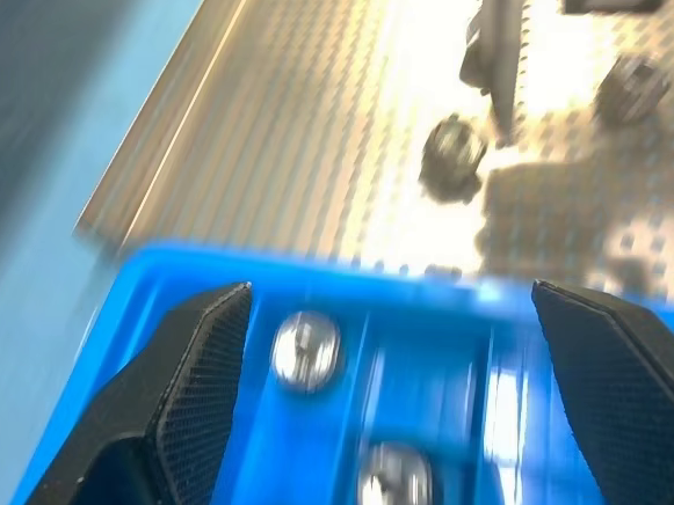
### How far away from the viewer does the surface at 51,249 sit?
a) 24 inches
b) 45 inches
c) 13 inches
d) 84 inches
c) 13 inches

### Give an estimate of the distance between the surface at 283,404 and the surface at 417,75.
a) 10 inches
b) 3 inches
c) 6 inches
a) 10 inches

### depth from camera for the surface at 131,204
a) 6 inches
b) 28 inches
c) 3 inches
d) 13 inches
d) 13 inches

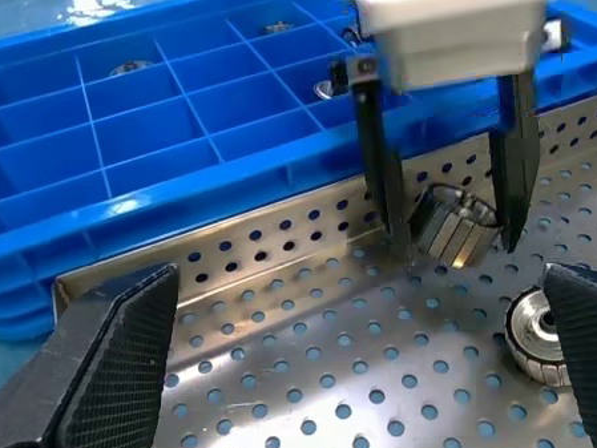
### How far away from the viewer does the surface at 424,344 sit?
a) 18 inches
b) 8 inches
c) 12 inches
b) 8 inches

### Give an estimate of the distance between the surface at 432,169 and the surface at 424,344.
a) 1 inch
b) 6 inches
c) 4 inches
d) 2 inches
c) 4 inches

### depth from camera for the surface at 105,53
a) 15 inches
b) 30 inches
a) 15 inches

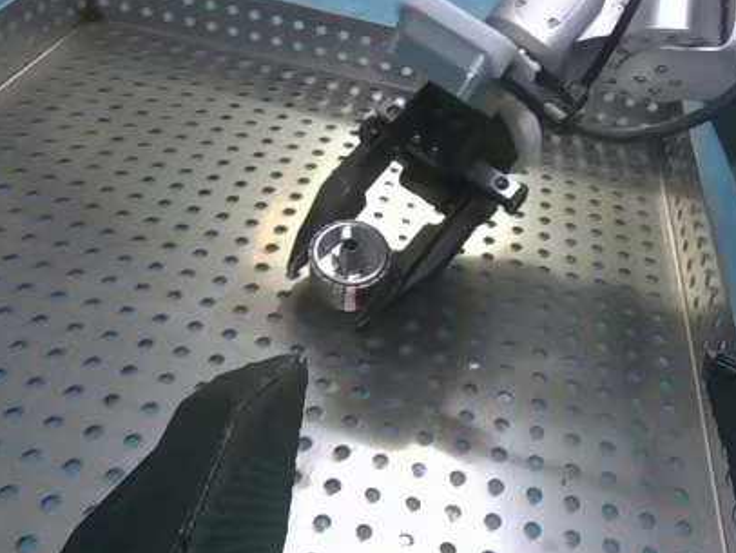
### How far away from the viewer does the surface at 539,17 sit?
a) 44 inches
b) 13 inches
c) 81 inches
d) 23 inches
b) 13 inches

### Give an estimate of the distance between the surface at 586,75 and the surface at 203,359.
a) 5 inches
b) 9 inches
b) 9 inches

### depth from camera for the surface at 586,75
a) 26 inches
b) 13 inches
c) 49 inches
b) 13 inches

